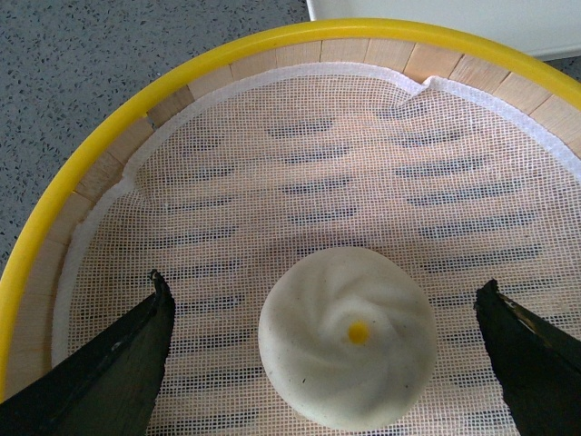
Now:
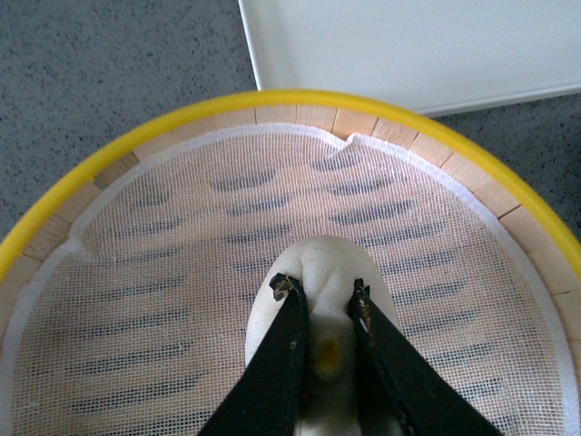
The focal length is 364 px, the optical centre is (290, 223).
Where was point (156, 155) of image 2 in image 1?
[214, 93]
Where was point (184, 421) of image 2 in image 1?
[239, 376]
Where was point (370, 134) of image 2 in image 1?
[449, 77]
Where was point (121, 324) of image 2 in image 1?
[173, 273]
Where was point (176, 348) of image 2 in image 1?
[230, 301]
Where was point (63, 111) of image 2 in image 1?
[105, 53]
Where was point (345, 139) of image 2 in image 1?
[421, 82]
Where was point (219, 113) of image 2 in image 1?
[285, 45]
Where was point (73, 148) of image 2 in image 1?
[116, 93]
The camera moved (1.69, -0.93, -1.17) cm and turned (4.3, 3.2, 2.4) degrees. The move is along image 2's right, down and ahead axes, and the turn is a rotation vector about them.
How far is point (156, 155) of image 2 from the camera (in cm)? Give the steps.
Same point in image 1: (214, 93)
Lens distortion: small
Without the rotation = (214, 93) rotated by (-4.3, -3.2, -2.4) degrees = (190, 125)
Parallax in x = 190 − 156 = 34 px
Pixels from centre = 190 − 290 = -100 px
Depth = (focal length × move right − pixels from centre × move ahead) / parallax = (364 × 1.69 − (-100) × (-1.17)) / 34 = (615.16 − 117) / 34 = 498.16 / 34 = 14.7 cm
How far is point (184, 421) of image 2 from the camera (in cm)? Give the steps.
Same point in image 1: (239, 376)
Lens distortion: small
Without the rotation = (239, 376) rotated by (-4.3, -3.2, -2.4) degrees = (223, 413)
Parallax in x = 223 − 184 = 39 px
Pixels from centre = 223 − 290 = -67 px
Depth = (focal length × move right − pixels from centre × move ahead) / parallax = (364 × 1.69 − (-67) × (-1.17)) / 39 = (615.16 − 78.39) / 39 = 536.77 / 39 = 13.8 cm
